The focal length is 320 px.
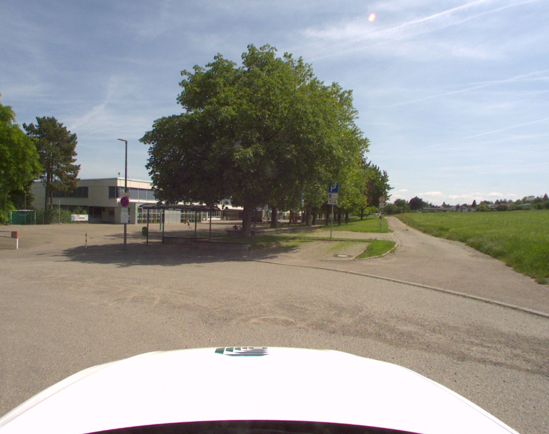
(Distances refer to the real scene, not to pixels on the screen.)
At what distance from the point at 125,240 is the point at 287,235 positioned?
12.3m

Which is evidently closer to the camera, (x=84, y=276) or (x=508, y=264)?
(x=84, y=276)

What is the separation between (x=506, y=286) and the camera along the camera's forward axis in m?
7.68

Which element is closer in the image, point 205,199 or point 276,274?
point 276,274

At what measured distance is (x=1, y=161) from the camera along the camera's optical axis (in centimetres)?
1538

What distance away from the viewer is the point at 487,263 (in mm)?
11732

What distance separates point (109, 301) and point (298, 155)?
10868 mm

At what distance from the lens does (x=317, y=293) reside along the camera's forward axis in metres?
7.05

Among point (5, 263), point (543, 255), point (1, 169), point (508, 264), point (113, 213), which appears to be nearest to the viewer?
point (543, 255)

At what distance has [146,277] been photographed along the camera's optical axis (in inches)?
367

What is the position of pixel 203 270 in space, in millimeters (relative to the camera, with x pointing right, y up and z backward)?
(-2454, -1784, -10540)

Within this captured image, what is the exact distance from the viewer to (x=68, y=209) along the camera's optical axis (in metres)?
61.4

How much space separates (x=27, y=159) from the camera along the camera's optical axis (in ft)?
53.3

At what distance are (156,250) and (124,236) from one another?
39.7 ft

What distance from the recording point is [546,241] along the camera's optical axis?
40.7ft

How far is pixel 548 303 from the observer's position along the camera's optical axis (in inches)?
245

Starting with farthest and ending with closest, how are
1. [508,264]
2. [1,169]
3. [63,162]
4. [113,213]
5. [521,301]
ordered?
[113,213] > [63,162] > [1,169] > [508,264] > [521,301]

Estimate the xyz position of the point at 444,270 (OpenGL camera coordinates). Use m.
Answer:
(4.96, -1.57, -10.24)

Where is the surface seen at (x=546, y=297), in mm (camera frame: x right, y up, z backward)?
(5030, -1509, -6667)

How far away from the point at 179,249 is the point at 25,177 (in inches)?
367

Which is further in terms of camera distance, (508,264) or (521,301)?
(508,264)

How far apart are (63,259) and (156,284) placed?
354 inches

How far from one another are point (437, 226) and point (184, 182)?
28065mm
